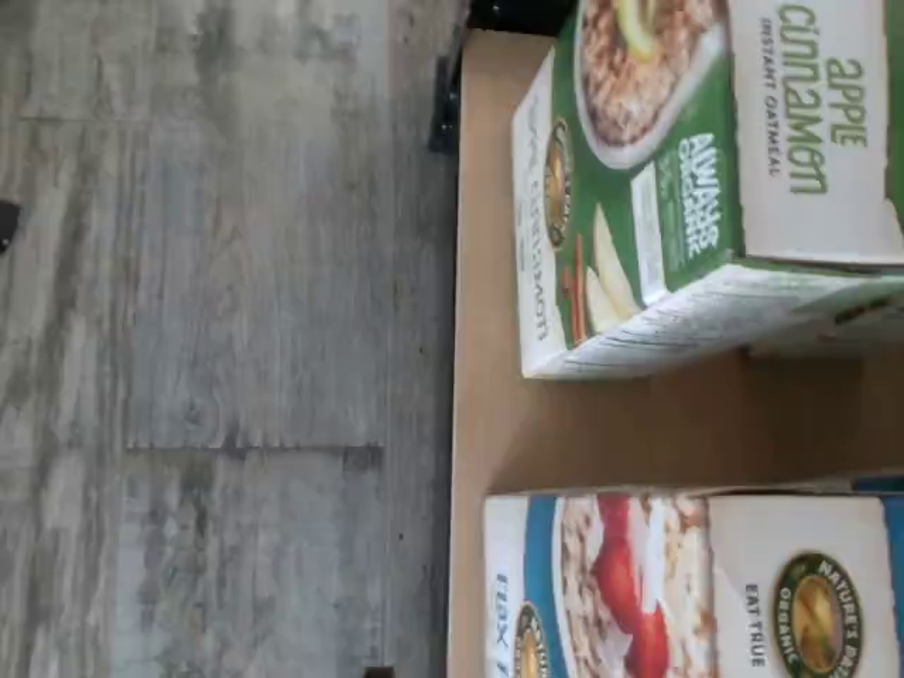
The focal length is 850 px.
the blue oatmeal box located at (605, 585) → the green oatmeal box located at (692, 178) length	110 mm
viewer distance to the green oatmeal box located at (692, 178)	211 mm
